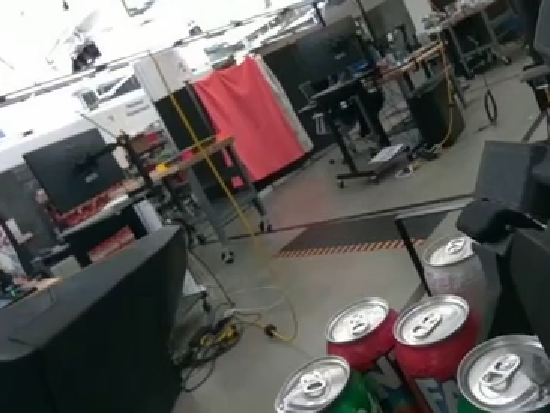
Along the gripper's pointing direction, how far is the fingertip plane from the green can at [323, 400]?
13.6 cm
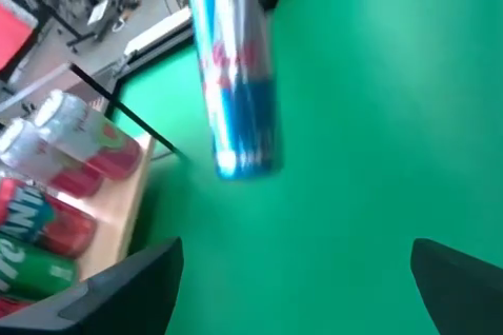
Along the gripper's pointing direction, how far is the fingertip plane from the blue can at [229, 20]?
13.2 cm
